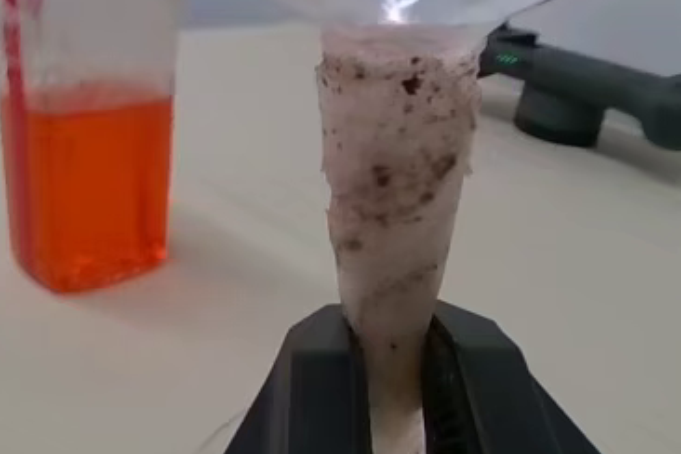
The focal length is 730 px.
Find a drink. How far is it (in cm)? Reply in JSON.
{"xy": [84, 146], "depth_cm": 26.2}
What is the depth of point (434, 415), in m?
0.08
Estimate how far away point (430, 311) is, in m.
0.09
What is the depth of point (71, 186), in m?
0.27
